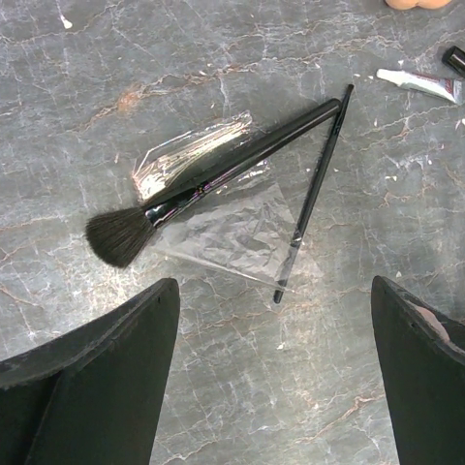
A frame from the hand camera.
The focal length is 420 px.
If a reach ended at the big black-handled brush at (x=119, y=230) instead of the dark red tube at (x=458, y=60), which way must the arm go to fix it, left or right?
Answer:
Right
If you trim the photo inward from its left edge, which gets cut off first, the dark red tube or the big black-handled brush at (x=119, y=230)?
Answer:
The big black-handled brush
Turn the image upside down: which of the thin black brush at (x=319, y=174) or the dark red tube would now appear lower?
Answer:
The dark red tube
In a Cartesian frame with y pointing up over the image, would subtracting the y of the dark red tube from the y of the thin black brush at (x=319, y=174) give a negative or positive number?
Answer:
Negative
